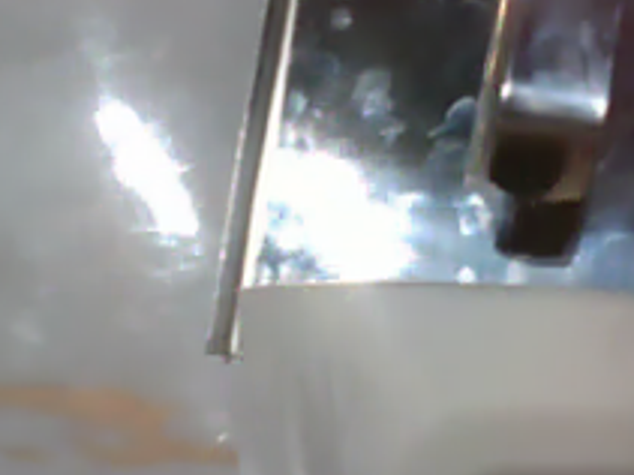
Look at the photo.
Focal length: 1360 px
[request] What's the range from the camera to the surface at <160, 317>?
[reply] 313 mm or so.
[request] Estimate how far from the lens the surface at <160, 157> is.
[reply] I'd estimate 316 mm.
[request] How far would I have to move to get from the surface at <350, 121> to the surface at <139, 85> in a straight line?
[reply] Close to 50 mm.
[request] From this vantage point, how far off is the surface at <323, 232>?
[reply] About 312 mm from the camera.
